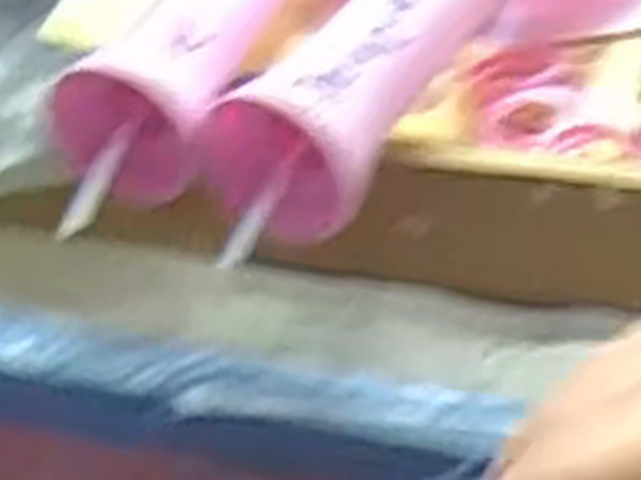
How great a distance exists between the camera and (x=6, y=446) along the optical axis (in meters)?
0.465

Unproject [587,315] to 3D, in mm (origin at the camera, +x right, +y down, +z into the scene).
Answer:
(84, 23, 488)

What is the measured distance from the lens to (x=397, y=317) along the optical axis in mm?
496

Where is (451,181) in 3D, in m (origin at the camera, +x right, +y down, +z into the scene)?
(0.040, -0.018, 0.468)

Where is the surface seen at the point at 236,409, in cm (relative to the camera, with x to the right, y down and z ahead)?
(-2.4, 4.8, 43.7)

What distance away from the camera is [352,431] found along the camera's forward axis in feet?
1.404

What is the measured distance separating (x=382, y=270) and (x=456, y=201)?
4.9 cm

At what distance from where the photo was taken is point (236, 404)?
438mm

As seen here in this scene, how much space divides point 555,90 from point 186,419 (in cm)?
17.7

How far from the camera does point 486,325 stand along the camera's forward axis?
49.4 centimetres

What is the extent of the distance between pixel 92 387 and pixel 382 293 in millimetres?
108

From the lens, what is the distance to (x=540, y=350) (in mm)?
486

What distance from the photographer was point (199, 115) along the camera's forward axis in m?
0.437

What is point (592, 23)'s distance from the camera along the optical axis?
1.866 feet

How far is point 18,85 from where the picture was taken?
0.487m

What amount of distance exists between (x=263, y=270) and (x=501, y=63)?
118mm
